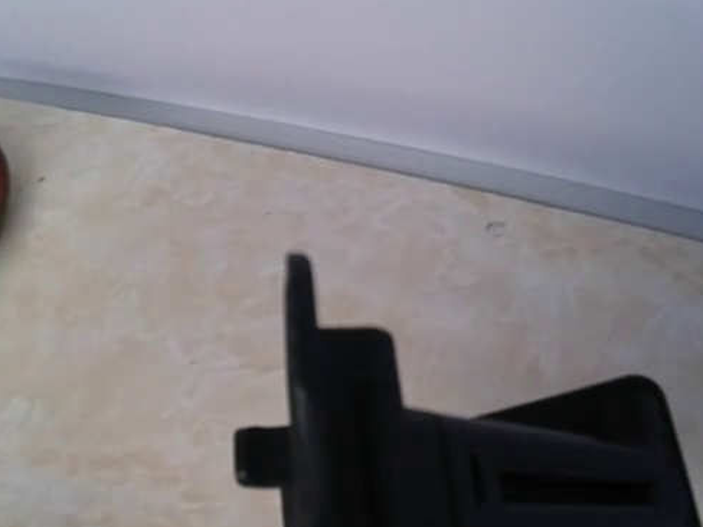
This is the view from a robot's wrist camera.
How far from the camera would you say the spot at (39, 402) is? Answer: 35.2 centimeters
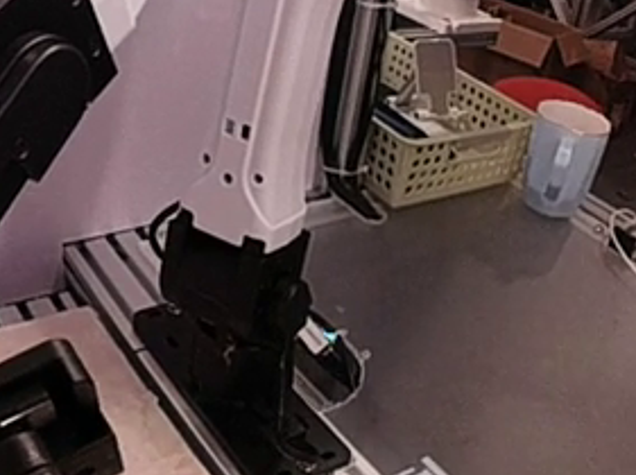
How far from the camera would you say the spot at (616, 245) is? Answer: 81.6 centimeters
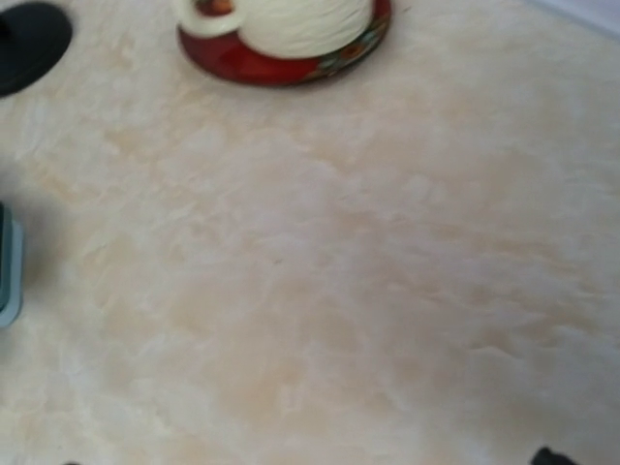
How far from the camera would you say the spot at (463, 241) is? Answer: 26.8 centimeters
